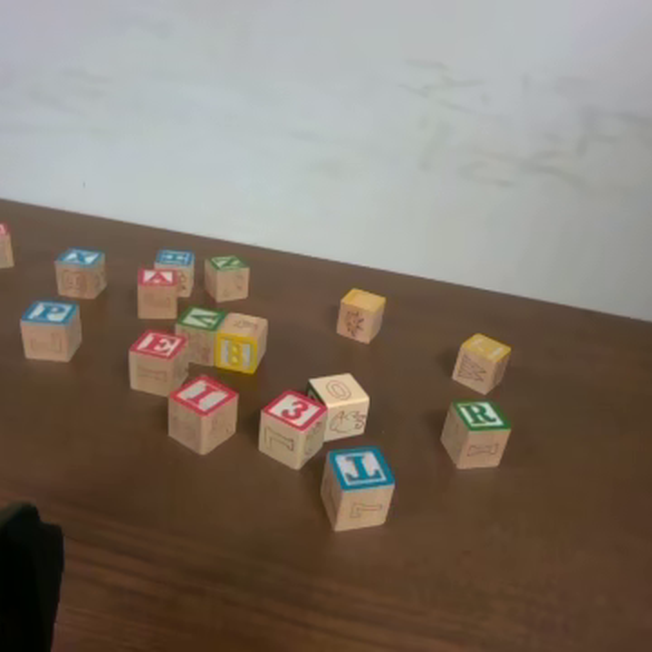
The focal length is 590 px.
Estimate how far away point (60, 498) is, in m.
0.308
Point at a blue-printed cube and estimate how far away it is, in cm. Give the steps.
Pixel: (53, 323)
Endpoints: (50, 301), (50, 359)
Span in pixels = 359 − 301 = 58 px
Real span ≈ 4.1 cm
Depth = focal length × real span / span in pixels = 590 × 4.1 / 58 = 41.7 cm
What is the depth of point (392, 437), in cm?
39.2
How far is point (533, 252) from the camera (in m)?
0.600
